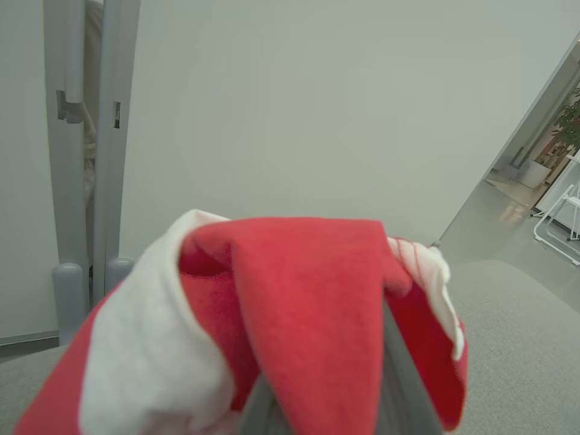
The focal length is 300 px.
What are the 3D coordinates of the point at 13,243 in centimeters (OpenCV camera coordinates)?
(-36.9, 3.4, 42.9)

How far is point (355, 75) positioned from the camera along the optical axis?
47.2 cm

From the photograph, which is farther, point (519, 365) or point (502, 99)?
point (502, 99)

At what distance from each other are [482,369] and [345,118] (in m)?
0.431

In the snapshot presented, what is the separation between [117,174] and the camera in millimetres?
434

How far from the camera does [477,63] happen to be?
54.3 cm

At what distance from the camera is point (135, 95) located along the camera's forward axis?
0.383 meters

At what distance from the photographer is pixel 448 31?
477 mm

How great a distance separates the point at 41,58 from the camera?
328 millimetres

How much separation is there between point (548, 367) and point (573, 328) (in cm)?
19.9

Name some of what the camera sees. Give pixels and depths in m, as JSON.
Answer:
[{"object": "seat", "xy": [545, 350], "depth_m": 0.407}]

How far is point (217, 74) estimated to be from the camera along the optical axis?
1.313 feet

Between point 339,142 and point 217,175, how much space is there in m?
0.224

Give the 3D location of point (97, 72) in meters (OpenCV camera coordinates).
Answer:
(-0.219, -0.166, 0.358)

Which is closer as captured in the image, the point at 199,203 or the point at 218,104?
the point at 218,104

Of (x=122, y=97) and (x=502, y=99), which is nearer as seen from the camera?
(x=122, y=97)

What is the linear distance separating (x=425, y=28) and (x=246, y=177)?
1.275 feet

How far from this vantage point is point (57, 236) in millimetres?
448
